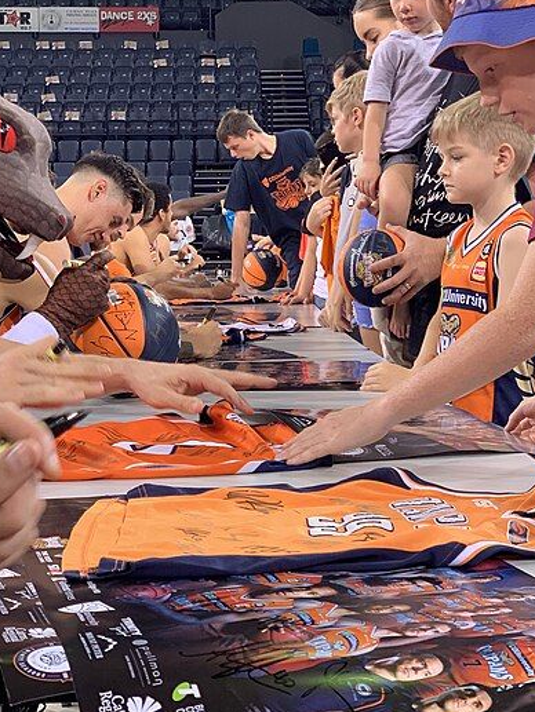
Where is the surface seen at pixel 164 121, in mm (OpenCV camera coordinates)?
(-1292, -2949, 14997)

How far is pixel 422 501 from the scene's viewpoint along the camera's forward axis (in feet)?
4.48

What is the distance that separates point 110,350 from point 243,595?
1424mm

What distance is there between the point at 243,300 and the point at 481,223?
3.04 meters

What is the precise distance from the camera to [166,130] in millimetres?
14881

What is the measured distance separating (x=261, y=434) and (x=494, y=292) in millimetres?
626

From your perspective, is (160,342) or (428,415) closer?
(428,415)

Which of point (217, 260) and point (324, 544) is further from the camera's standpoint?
point (217, 260)

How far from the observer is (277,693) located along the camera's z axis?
812 mm

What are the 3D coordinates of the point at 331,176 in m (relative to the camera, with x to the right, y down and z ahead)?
(0.23, -0.65, 4.32)

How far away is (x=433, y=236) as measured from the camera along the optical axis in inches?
107

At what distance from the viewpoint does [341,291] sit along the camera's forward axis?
11.9 ft

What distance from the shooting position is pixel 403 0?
281 cm

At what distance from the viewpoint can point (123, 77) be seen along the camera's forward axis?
16.0 metres

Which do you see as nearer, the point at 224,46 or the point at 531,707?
the point at 531,707

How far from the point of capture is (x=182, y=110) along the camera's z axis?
49.9 feet

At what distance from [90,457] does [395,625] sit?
832mm

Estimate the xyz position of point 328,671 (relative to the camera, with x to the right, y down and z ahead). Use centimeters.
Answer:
(4, 22, 85)

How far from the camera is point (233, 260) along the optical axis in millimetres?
6637

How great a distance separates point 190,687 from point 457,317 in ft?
5.16

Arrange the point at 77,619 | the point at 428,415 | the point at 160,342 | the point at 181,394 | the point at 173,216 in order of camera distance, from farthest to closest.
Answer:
the point at 173,216, the point at 160,342, the point at 428,415, the point at 181,394, the point at 77,619

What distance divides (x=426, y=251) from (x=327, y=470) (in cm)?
101

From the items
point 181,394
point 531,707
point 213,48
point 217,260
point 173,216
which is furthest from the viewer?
point 213,48
